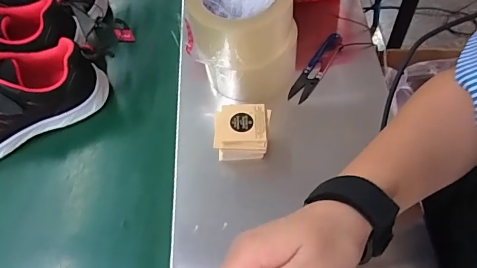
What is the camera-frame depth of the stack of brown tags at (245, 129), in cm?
42.2
